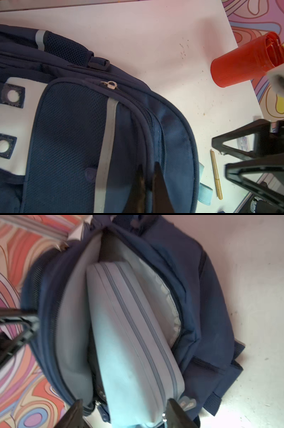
To be in line with the light blue pouch at [132, 343], the fingertips should slide 0.9 centimetres to the right.
In the pointing direction, the distance still to close between the jaws and the light blue pouch at [132, 343] is 6.3 centimetres.
For the arm to point straight at the light blue pouch at [132, 343], its up/down shift in the gripper's own frame is 0.6 centimetres up.
